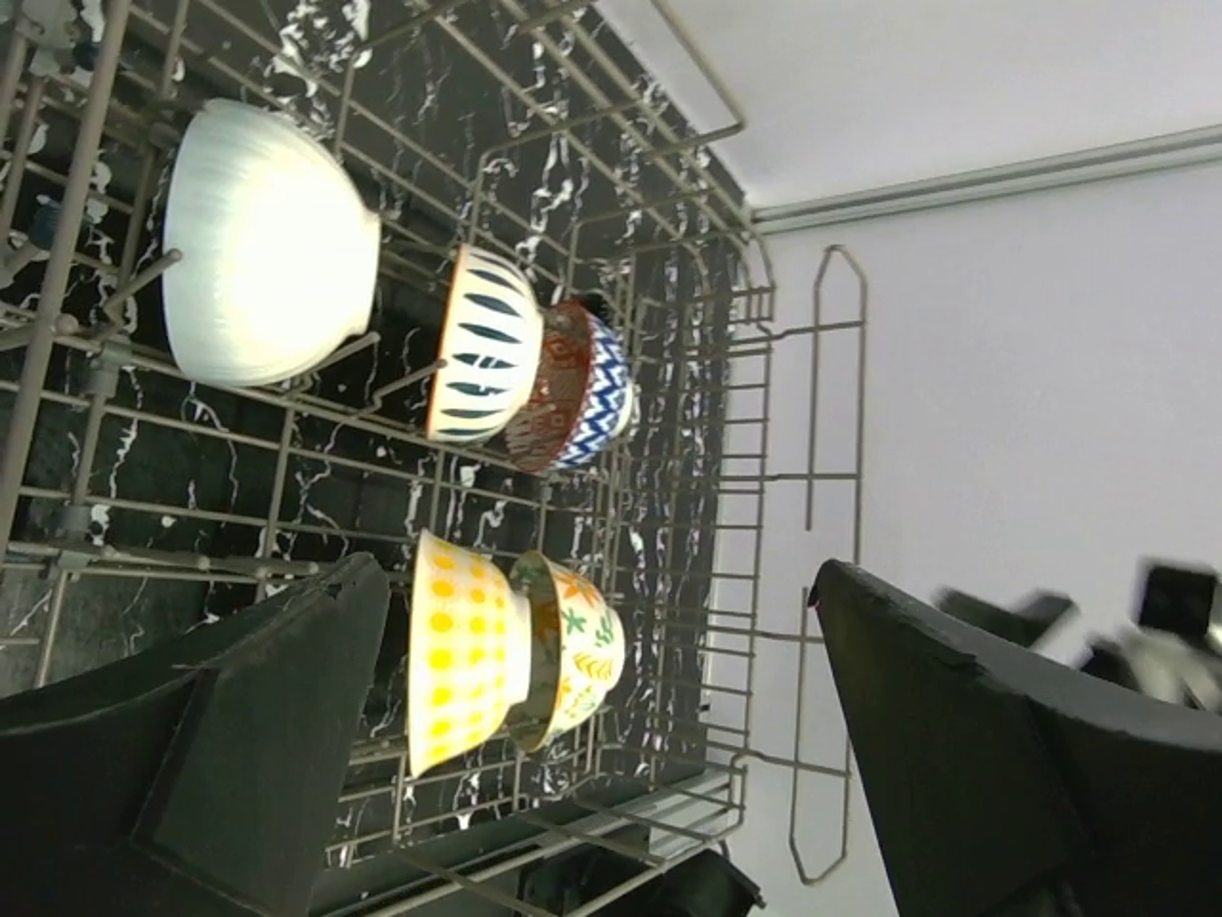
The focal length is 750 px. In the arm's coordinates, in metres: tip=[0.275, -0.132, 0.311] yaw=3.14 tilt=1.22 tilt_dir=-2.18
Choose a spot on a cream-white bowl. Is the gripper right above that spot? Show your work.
Cream-white bowl: pixel (273, 230)
Where the gripper would land: (13, 509)
Gap right in the image: about 0.038 m
Gap up in the image: about 0.109 m
Image right, in the arm's axes = (cos(yaw), sin(yaw)) = (cos(3.14), sin(3.14)) = (-1.000, 0.002)
Image up, in the arm's axes = (-sin(yaw), cos(yaw)) = (-0.002, -1.000)
Move = gap right * image right + gap up * image up = 0.038 * (-1.000, 0.002) + 0.109 * (-0.002, -1.000) = (-0.038, -0.109) m
Goal = tip + move = (0.275, -0.132) + (-0.038, -0.109) = (0.237, -0.241) m
Distance to move = sqrt((-0.038)^2 + (-0.109)^2) = 0.115 m
Lined up (within 0.02 m)? 0.115 >= 0.02, so no
